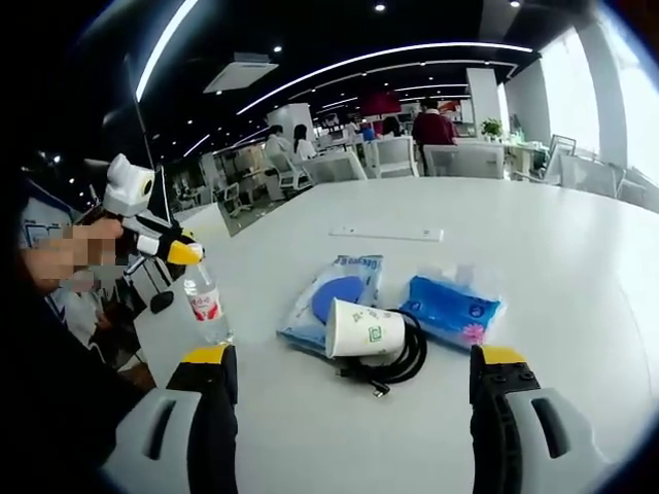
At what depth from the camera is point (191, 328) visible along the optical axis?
38.4 centimetres

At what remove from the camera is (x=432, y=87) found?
13.945ft

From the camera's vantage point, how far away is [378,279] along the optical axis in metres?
0.409

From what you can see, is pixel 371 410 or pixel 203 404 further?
pixel 371 410

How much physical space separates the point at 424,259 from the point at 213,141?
6.730 metres

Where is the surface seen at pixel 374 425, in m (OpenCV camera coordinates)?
(0.032, 0.208, 0.196)

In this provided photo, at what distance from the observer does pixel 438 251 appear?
467 mm

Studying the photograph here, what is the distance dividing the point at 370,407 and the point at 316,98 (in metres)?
6.524

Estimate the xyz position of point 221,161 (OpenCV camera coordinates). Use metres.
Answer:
(-3.573, -2.560, 5.051)

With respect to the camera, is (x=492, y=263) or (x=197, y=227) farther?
(x=197, y=227)

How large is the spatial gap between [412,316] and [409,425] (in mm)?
151

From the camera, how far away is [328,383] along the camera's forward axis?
0.258 meters

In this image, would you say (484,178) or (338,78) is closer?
(484,178)

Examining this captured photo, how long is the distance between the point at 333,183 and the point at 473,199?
835mm

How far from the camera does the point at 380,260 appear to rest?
1.431 feet

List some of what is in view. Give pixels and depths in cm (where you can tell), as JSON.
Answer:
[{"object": "upright water bottle", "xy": [208, 302]}, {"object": "tipped paper cup", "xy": [362, 329], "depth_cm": 23.9}]

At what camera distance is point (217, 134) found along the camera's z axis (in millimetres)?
4801

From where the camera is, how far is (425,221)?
608 mm
